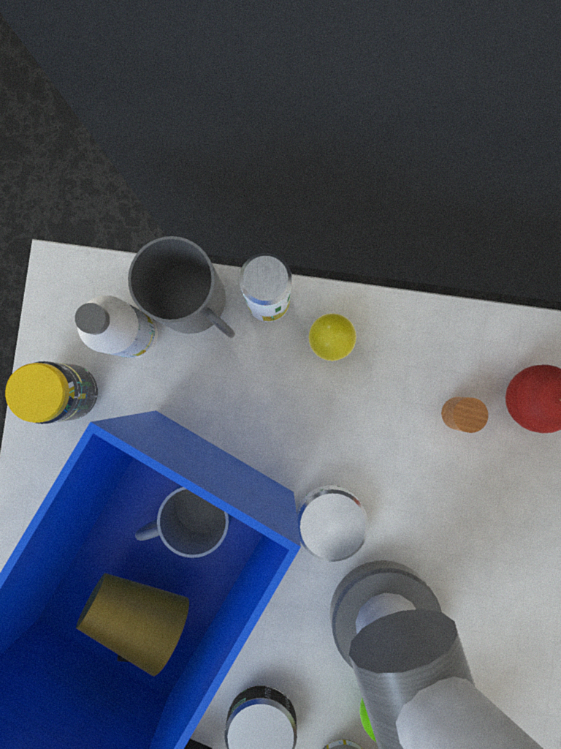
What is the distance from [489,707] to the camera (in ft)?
1.226

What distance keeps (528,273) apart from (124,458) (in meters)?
1.060

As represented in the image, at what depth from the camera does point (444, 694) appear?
0.394 m

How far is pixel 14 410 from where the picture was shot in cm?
53.8

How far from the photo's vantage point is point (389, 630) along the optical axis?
479mm

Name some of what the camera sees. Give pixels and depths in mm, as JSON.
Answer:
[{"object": "jar", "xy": [51, 392], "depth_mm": 539}, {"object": "ball", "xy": [332, 336], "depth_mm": 581}]

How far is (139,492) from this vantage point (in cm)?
62.9

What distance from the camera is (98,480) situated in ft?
1.715

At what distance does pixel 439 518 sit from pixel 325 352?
0.254 m

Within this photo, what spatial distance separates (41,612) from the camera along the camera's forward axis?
0.622 meters

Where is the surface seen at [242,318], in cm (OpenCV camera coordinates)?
(-4.8, -7.0, 63.8)

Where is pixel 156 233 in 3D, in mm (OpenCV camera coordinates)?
(-356, -404, 1458)

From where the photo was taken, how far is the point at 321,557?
596mm

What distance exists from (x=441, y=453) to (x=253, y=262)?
33.5 centimetres

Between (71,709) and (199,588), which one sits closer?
(71,709)

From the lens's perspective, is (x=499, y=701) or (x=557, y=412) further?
(x=499, y=701)

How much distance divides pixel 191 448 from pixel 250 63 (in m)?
0.429

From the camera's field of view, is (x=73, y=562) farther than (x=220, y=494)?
Yes
